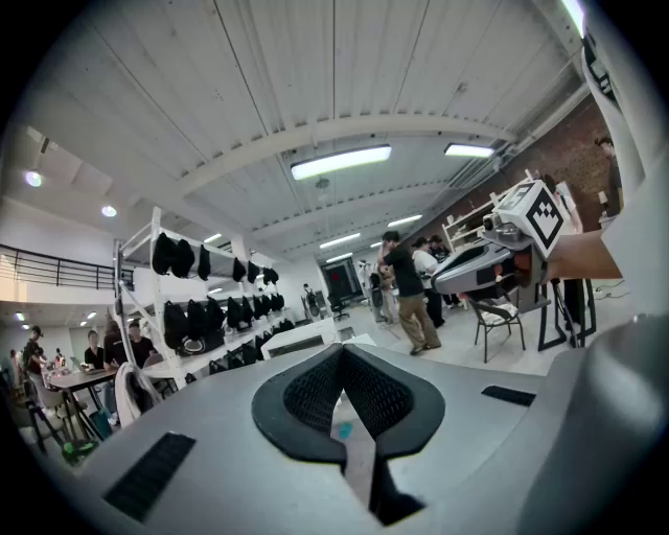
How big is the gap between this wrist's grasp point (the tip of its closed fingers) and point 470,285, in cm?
16.2

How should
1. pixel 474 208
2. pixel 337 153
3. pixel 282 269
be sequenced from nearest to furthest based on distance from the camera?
pixel 337 153, pixel 474 208, pixel 282 269

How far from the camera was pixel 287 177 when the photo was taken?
2.14 m

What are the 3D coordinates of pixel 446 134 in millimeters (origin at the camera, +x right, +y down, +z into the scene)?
(1784, -2180, 1852)

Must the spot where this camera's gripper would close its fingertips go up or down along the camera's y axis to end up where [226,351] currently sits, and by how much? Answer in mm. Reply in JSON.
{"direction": "down", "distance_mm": 606}

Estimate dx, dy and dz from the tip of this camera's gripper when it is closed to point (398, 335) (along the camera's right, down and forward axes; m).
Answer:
(1.150, 1.297, 2.698)

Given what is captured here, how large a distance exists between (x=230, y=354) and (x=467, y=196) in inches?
234.17

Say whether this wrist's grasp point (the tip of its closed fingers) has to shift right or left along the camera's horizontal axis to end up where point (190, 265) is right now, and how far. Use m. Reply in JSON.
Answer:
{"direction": "left", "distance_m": 1.046}

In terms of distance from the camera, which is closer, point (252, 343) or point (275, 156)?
point (252, 343)

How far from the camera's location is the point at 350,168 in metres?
2.38

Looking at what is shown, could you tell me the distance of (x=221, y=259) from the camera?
4.811ft

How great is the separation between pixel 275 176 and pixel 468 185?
15.823 feet

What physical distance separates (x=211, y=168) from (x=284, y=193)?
4.167 feet

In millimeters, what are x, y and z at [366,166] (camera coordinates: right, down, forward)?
(473, -1701, 2430)

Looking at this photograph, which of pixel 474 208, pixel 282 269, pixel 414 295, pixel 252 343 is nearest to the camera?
pixel 252 343

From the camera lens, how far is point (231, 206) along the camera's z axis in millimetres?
2243

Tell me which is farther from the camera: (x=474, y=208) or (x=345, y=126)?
(x=474, y=208)

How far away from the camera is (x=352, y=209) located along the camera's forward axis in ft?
11.47

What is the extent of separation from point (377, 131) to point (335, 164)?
643 millimetres

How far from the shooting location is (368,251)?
5.37m

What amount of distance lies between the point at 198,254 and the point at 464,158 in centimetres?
479.0

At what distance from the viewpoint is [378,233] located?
16.909 ft

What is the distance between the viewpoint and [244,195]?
214.4 centimetres

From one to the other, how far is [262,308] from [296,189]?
1.96 metres

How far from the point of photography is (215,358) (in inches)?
33.28

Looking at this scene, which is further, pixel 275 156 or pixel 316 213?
pixel 316 213

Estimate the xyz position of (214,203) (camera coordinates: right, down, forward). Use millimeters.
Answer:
(-1915, -975, 1997)
